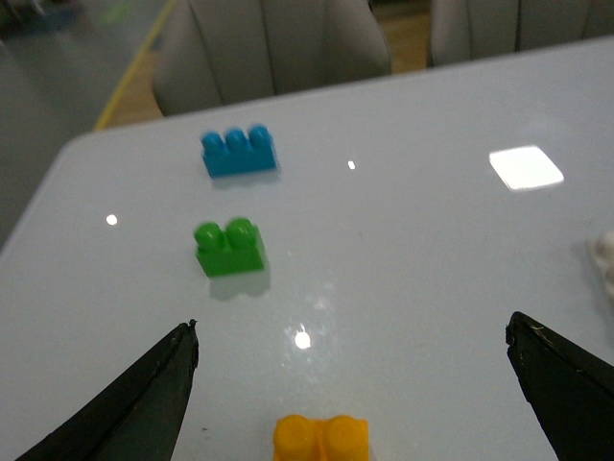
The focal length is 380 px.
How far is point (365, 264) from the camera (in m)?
0.405
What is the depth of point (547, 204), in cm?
43.1
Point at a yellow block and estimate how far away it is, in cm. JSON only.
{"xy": [321, 437], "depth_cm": 24.8}
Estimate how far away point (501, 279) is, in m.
0.370
